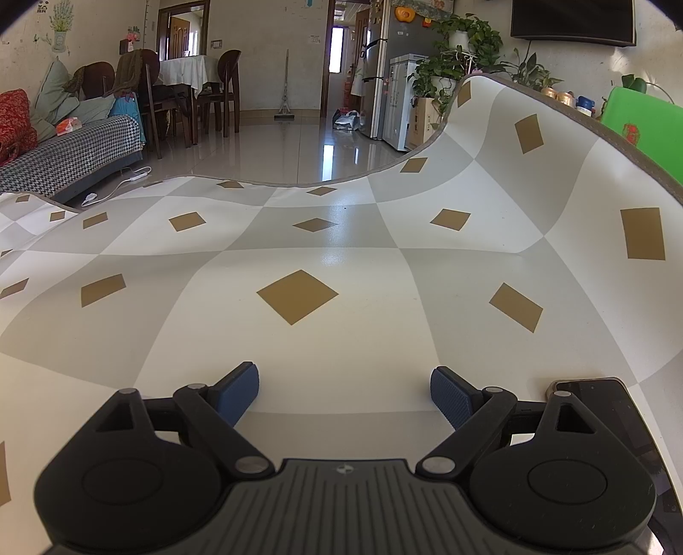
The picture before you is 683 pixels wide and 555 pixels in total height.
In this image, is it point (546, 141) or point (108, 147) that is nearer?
point (546, 141)

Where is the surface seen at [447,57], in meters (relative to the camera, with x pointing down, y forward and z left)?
(-1.502, 1.505, -0.650)

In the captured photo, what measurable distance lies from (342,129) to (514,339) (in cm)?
337.1

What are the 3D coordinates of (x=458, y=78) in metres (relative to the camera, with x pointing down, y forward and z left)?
(-1.312, 1.493, -0.691)

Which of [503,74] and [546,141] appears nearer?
[546,141]

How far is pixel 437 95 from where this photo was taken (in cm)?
155.7

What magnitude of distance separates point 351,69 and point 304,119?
1025 millimetres

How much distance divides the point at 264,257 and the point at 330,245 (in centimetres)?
8.4

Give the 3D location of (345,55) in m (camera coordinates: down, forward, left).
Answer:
(-3.460, 3.610, -0.033)

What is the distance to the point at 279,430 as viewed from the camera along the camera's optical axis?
0.14m

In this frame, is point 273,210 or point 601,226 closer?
point 601,226

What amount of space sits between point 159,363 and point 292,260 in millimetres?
139

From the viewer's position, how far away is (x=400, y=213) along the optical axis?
1.396 ft

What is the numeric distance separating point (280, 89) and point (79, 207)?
3.64 metres

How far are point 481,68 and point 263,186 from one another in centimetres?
176.8

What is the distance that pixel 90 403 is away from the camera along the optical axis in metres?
0.13

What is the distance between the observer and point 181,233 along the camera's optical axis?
1.153ft

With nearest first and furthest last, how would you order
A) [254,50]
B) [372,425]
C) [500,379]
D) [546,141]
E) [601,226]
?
1. [372,425]
2. [500,379]
3. [601,226]
4. [546,141]
5. [254,50]

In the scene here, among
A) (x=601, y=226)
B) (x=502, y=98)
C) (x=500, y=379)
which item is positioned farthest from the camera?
(x=502, y=98)

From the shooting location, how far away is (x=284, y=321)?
0.20 meters

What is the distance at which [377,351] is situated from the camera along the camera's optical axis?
0.598ft

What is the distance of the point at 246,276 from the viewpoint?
23.9cm

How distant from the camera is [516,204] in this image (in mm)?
338
